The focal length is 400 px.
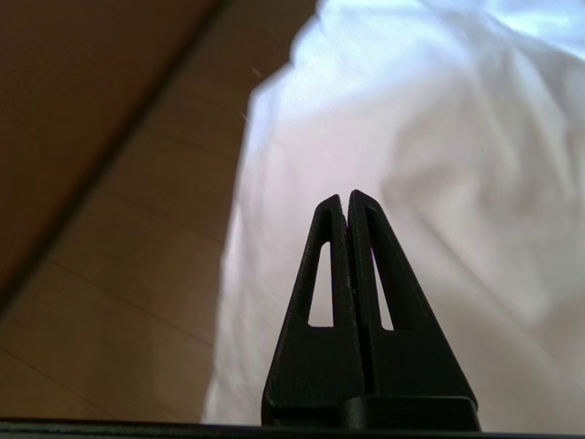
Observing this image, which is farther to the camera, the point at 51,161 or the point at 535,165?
the point at 51,161

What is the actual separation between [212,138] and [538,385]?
907 mm

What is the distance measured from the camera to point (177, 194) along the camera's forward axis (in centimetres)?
95.0

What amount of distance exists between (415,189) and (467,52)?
0.105 meters

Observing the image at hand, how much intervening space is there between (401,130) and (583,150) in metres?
0.099

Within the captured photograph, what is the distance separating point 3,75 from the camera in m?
0.726

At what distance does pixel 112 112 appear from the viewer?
0.966 m

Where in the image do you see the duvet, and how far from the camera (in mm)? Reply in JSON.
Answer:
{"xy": [468, 183], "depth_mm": 224}

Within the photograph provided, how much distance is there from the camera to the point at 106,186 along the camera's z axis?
3.247 feet

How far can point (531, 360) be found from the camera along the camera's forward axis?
0.194m

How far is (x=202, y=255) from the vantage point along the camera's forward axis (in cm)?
88.3

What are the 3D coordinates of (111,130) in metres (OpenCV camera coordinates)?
(-0.435, -0.214, 0.980)

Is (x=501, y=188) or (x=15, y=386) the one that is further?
(x=15, y=386)

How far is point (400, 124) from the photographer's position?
0.247 meters

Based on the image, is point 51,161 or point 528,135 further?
point 51,161

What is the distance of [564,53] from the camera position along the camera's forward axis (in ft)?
0.764

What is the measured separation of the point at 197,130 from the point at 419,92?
0.829m

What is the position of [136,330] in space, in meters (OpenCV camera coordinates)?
(-0.326, 0.232, 0.847)
